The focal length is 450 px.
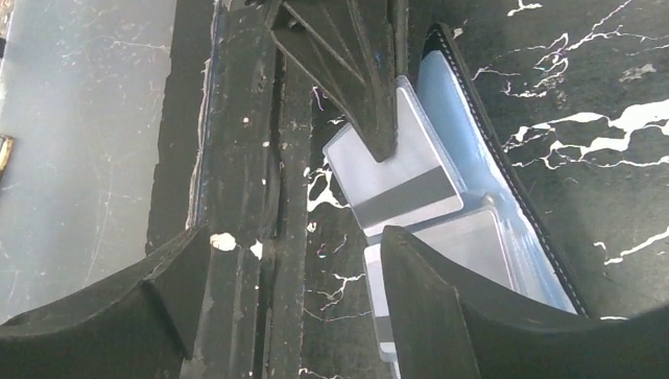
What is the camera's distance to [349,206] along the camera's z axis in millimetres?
274

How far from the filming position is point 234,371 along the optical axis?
296 mm

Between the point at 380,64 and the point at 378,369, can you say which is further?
the point at 378,369

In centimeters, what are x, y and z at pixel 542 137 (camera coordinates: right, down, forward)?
(10.0, -2.6, 22.6)

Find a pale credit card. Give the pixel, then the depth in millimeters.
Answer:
[400,178], 203 millimeters

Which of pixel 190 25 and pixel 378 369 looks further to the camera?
pixel 190 25

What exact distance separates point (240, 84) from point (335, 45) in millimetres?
177

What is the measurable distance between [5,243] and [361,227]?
460 mm

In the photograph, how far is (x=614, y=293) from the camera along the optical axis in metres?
0.200

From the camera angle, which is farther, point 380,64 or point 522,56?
point 522,56

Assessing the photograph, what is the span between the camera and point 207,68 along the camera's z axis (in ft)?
1.185

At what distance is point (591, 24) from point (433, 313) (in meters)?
0.199

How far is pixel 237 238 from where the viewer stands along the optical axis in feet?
1.040

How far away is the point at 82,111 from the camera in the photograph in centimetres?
45.4

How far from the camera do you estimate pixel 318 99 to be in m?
0.302

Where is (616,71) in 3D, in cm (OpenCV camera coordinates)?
(13.0, -5.5, 21.6)

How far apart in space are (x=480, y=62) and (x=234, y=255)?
20.0cm

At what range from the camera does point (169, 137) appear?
37.0cm
